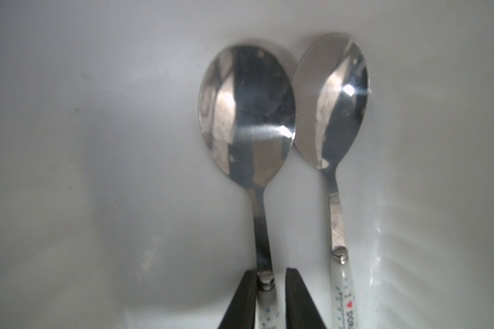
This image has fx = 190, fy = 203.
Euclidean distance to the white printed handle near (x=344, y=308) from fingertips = 5.0 centimeters
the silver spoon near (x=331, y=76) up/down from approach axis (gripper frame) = 8.5 centimeters up
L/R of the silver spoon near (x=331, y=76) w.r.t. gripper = right
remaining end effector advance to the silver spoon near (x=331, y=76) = 2.0 centimeters
